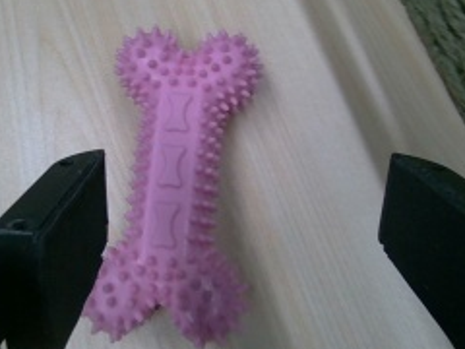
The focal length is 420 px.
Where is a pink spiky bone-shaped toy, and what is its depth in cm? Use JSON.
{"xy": [175, 190], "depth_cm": 14.8}
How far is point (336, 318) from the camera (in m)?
0.159
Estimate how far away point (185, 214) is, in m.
0.145
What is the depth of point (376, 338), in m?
0.156
